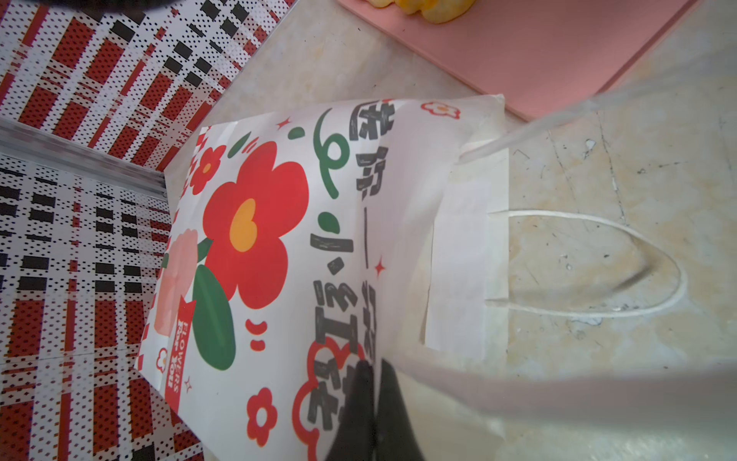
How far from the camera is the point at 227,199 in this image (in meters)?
0.18

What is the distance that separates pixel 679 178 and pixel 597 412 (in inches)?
5.88

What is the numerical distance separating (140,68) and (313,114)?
475 mm

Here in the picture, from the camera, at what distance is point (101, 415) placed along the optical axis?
0.31 metres

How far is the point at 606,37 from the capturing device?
0.657ft

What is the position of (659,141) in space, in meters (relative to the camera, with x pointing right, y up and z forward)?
(0.194, 0.055, 0.175)

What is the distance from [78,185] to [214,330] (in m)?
0.52

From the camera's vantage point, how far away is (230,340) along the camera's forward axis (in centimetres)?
14.8

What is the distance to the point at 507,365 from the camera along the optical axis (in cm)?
18.8

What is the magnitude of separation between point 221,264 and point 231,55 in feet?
1.59

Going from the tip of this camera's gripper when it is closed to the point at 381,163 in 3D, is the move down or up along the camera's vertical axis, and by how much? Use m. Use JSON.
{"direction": "up", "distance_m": 0.080}

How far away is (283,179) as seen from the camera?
0.15 m

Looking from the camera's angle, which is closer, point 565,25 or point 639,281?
point 639,281

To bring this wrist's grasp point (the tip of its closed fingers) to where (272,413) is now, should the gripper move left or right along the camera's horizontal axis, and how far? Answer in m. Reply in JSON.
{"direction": "left", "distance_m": 0.048}

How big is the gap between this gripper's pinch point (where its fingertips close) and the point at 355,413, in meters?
0.03

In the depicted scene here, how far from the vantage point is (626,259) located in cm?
17.0

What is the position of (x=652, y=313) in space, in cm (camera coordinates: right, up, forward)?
(17.3, -4.9, 16.0)

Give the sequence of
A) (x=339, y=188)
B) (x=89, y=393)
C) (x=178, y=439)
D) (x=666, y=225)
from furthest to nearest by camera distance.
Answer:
(x=178, y=439) → (x=89, y=393) → (x=666, y=225) → (x=339, y=188)

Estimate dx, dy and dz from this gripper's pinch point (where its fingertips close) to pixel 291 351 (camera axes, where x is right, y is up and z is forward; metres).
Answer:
(-0.039, -0.005, 0.032)

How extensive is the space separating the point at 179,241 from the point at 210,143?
0.08 meters

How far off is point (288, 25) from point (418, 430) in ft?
1.75

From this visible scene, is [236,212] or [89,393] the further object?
[89,393]

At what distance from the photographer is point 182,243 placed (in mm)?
196

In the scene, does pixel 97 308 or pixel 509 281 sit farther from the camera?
pixel 97 308

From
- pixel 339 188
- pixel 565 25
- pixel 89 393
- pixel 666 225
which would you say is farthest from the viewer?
pixel 89 393

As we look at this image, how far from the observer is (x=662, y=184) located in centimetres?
17.0

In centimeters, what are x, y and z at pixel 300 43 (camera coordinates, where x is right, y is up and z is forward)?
(-11.1, 26.4, 39.3)
